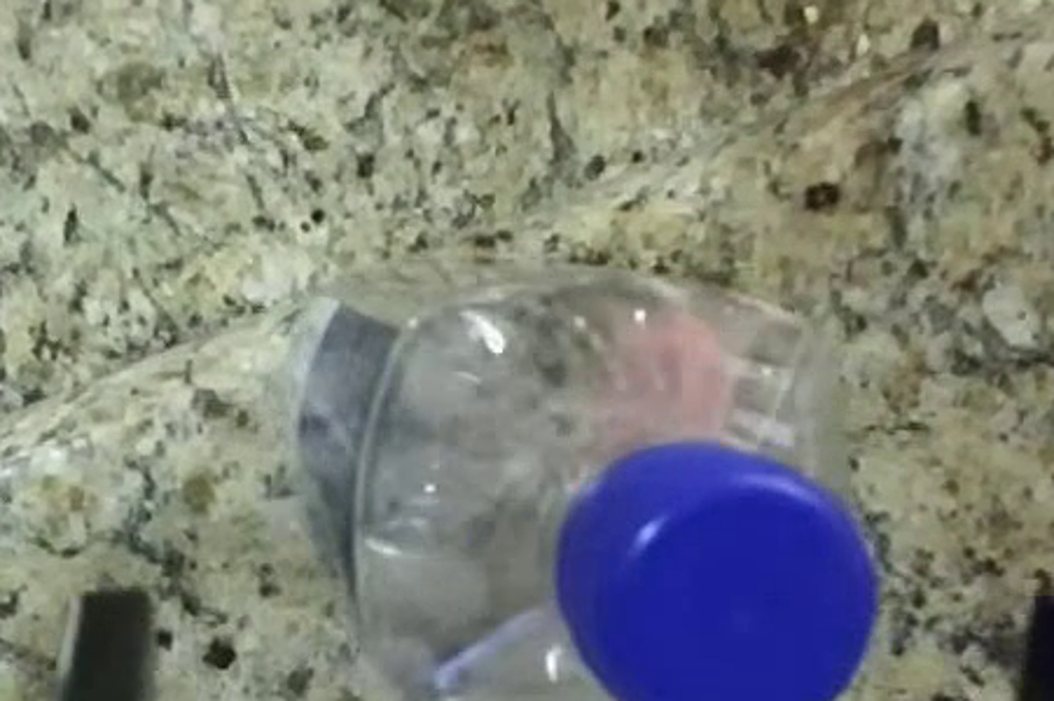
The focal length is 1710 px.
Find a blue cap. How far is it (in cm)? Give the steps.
Position in the image: (711, 568)
Opposite edges: (566, 519), (858, 665)
Span in the image = √((858 - 566)² + (665 - 519)²) = 326 px
Physical span ≈ 3.3 cm
Depth = focal length · physical span / span in the image = 1710 · 3.3 / 326 = 17.3 cm
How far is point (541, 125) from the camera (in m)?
0.458
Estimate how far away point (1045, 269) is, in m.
0.356
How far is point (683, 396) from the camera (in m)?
0.203
